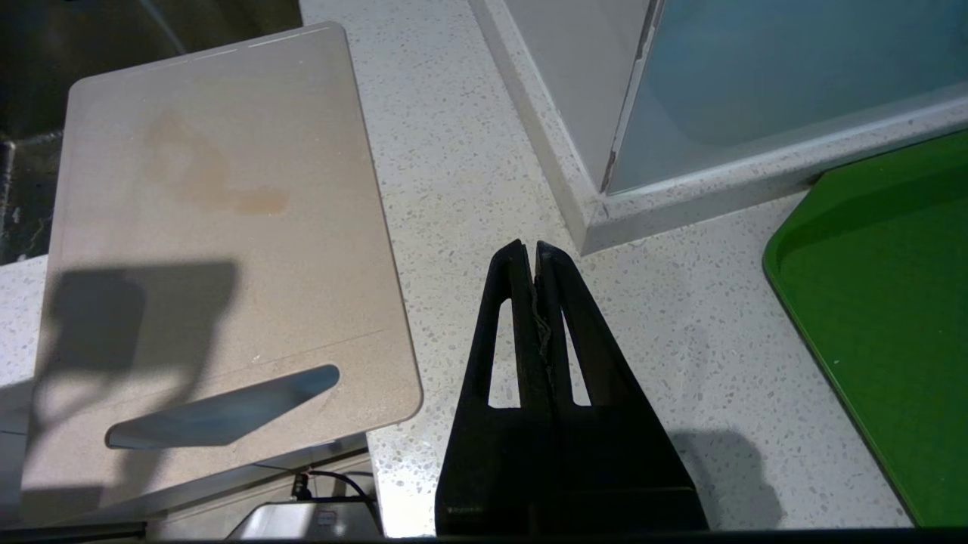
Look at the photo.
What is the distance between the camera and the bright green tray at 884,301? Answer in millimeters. 344 mm
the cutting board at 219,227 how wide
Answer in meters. 0.273 m
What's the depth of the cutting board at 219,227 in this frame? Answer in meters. 0.400 m
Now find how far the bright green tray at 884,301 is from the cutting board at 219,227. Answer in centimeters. 50.9 cm
